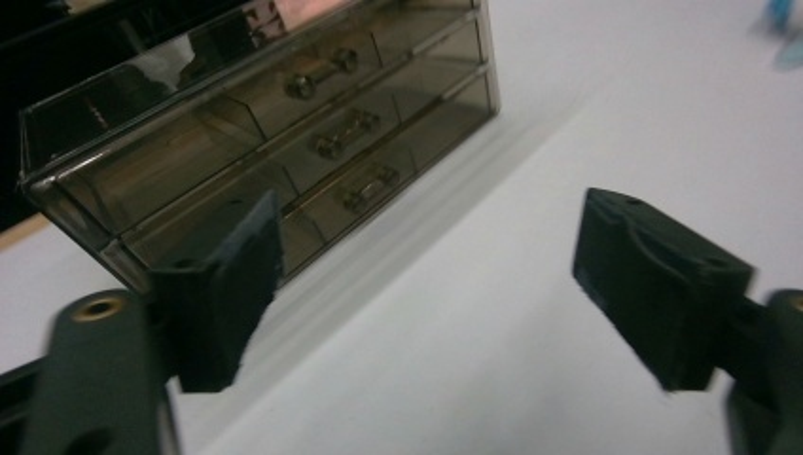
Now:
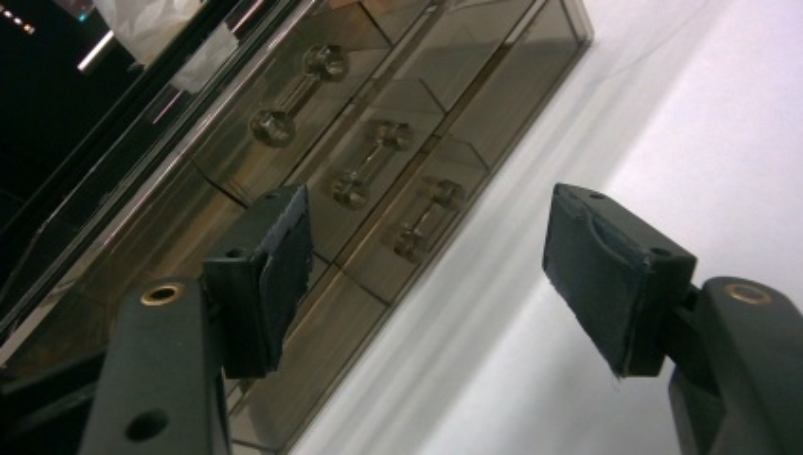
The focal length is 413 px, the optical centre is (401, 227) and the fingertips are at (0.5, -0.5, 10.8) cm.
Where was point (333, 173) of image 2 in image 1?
[321, 132]
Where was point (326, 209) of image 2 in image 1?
[306, 156]
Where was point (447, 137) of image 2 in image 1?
[398, 138]
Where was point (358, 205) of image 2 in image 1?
[334, 158]
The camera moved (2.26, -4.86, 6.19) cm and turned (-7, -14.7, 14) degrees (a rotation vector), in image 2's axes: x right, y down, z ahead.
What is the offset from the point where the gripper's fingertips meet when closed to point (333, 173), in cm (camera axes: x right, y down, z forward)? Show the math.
Same point in image 1: (321, 132)
Lens distortion: small
With the camera's turn undone = (321, 132) rotated by (7, 14.7, -14) degrees = (399, 90)
Shift in y = 90 - 173 = -83 px
Pixels from centre = 90 - 227 = -137 px
Depth = (focal length * move down - pixels from centre * move ahead) / shift = (413 * (-4.86) - (-137) * 6.19) / (-83) = (-2007.18 - (-848.03)) / (-83) = -1159.15 / (-83) = 14.0 cm
Right of the camera = (x - centre x) * depth / focal length = (333 - 401) * 14.0 / 413 = -2.3 cm
Down from the camera = (y - centre y) * depth / focal length = (173 - 227) * 14.0 / 413 = -1.8 cm
Offset = (right, down, depth) - fingertips = (-2.3, -1.8, 14.0) - (0.5, -0.5, 10.8) = (-2.8, -1.3, 3.2) cm
Would closing now pinch that exact spot? no
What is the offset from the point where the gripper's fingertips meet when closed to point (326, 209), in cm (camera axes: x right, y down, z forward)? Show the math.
Same point in image 1: (306, 156)
Lens distortion: small
With the camera's turn undone = (306, 156) rotated by (7, 14.7, -14) degrees = (391, 118)
Shift in y = 118 - 209 = -91 px
Pixels from centre = 118 - 227 = -109 px
Depth = (focal length * move down - pixels from centre * move ahead) / shift = (413 * (-4.86) - (-109) * 6.19) / (-91) = (-2007.18 - (-674.71)) / (-91) = -1332.47 / (-91) = 14.6 cm
Right of the camera = (x - centre x) * depth / focal length = (326 - 401) * 14.6 / 413 = -2.7 cm
Down from the camera = (y - centre y) * depth / focal length = (209 - 227) * 14.6 / 413 = -0.6 cm
Offset = (right, down, depth) - fingertips = (-2.7, -0.6, 14.6) - (0.5, -0.5, 10.8) = (-3.2, -0.1, 3.8) cm
Would closing now pinch that exact spot? no
